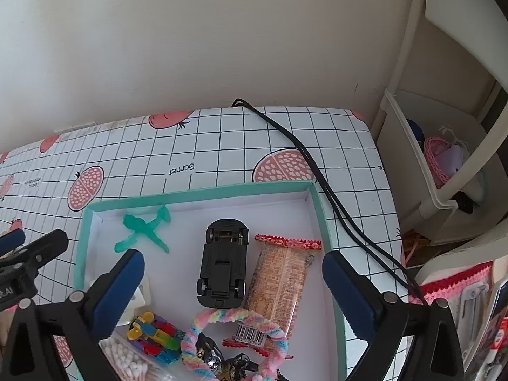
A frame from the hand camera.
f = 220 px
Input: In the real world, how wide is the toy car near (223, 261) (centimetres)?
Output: 3.4
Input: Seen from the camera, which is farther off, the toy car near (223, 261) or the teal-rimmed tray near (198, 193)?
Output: teal-rimmed tray
